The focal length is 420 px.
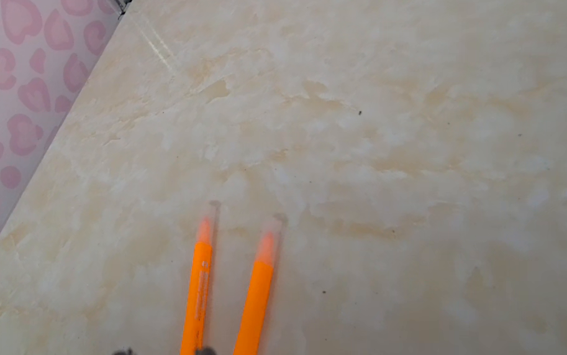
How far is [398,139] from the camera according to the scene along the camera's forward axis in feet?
1.169

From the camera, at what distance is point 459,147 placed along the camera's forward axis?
33.8 cm

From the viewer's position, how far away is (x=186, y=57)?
1.690ft

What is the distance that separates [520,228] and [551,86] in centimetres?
10.0

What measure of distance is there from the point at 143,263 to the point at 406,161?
0.771ft

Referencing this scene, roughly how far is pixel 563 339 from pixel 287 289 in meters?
0.145

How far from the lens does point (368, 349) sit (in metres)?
0.292

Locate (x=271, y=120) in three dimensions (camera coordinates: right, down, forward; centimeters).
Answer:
(-1.5, -5.2, 41.1)

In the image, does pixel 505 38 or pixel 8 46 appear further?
pixel 8 46

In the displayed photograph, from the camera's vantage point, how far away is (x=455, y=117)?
1.147 ft

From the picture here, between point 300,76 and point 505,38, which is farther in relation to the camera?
point 300,76

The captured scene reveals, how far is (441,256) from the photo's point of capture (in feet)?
1.002

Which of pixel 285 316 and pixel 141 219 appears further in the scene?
pixel 141 219

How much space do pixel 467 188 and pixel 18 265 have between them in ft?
1.474

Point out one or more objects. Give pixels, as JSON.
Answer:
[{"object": "clear cap", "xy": [212, 213]}]

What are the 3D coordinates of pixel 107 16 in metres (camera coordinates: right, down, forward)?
(-0.327, -0.284, 0.711)

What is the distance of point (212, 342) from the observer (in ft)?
1.062

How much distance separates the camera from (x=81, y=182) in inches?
18.51
